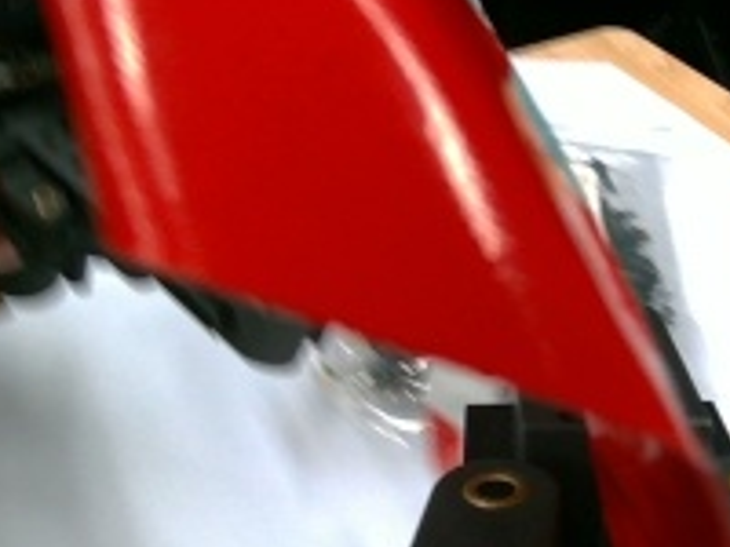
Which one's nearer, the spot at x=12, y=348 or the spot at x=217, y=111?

Pretty sure it's the spot at x=217, y=111.

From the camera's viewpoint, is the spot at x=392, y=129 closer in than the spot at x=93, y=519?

yes

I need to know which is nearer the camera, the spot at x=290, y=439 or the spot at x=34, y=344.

Looks like the spot at x=290, y=439.

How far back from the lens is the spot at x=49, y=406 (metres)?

Roughly 0.388m from the viewpoint.

